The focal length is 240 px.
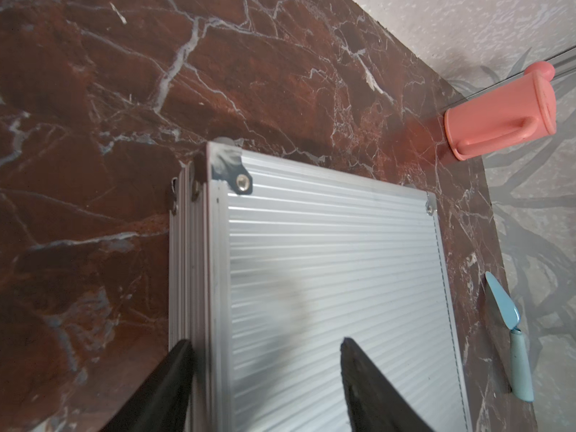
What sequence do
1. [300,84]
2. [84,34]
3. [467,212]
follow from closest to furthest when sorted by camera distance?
[84,34]
[300,84]
[467,212]

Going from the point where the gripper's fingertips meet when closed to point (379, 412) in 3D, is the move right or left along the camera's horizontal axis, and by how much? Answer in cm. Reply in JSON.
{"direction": "right", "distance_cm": 3.3}

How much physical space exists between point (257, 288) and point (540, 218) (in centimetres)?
73.0

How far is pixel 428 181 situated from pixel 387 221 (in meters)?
0.270

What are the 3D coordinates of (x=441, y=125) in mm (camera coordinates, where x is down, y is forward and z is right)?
(-152, 464, 273)

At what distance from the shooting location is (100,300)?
0.110 meters

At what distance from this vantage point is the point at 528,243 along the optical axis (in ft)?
1.923

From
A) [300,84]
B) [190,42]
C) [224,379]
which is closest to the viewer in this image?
[224,379]

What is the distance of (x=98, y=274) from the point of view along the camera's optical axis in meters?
0.111

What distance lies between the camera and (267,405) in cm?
9.1

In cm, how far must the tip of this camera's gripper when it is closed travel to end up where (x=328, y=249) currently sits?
5.4

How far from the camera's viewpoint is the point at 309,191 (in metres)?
0.123

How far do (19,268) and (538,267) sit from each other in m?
0.810

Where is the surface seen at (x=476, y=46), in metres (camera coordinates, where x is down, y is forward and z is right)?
(-0.299, 0.489, 0.350)

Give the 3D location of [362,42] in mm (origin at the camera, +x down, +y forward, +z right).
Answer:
(-210, 323, 95)

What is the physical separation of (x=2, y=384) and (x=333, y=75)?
0.319 metres

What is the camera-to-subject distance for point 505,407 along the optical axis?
43.5 centimetres

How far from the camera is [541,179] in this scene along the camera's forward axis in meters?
0.575

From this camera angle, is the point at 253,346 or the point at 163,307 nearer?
the point at 253,346

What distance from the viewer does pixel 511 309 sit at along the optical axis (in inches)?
18.14

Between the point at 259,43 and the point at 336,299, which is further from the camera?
the point at 259,43

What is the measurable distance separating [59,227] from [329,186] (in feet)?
0.440

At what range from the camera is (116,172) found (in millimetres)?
123

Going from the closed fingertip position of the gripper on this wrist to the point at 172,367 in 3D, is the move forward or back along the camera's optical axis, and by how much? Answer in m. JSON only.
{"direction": "back", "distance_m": 0.020}

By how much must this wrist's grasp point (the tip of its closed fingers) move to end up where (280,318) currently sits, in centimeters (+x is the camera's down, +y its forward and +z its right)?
(-1.0, 0.6, 0.6)

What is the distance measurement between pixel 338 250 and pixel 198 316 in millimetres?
75
